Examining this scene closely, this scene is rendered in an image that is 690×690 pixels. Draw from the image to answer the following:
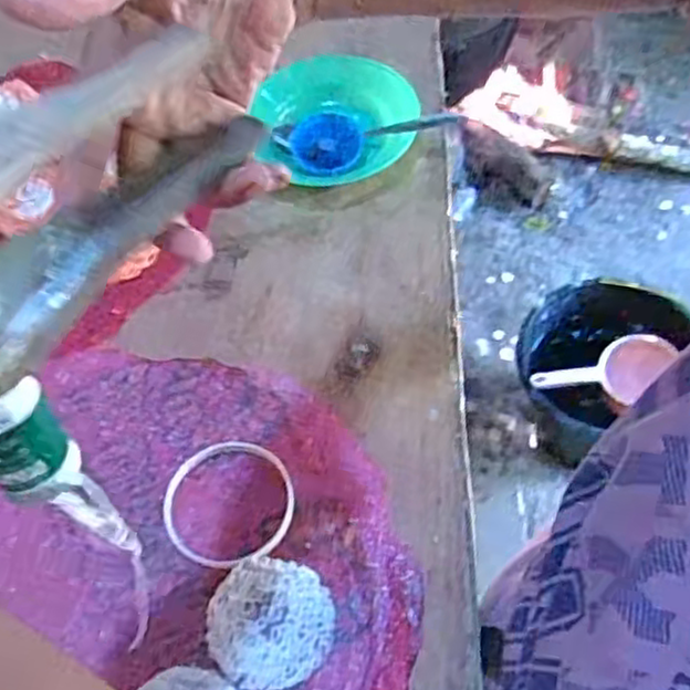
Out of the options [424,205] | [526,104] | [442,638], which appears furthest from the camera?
[526,104]

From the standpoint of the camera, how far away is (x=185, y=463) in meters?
0.57

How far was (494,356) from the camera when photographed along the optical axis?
168.0 centimetres

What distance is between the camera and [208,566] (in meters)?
0.52

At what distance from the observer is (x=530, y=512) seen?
4.900 feet

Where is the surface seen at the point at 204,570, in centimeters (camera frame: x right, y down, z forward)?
(-9.3, 14.9, 52.0)

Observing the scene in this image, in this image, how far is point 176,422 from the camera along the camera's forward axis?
0.59 meters

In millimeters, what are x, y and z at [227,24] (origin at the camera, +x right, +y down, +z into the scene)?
(-49, -132, 334)

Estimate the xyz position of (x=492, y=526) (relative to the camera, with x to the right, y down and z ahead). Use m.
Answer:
(0.272, 0.335, 1.457)

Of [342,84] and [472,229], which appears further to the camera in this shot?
[472,229]

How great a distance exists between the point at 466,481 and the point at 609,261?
4.624 feet

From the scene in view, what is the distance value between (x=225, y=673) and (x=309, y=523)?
0.359 ft

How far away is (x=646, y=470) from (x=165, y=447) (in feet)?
1.19

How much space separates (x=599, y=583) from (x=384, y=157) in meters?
0.46

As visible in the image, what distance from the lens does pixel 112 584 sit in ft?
1.72

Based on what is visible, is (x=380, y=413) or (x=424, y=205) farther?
(x=424, y=205)

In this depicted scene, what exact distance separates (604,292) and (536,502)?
0.41m

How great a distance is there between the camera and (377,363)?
2.015 ft

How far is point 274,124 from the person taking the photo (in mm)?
724

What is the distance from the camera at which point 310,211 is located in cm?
69.5

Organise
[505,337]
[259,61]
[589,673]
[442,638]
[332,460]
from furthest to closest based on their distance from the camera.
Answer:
1. [505,337]
2. [332,460]
3. [442,638]
4. [259,61]
5. [589,673]

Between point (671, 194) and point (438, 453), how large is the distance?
1.55 metres
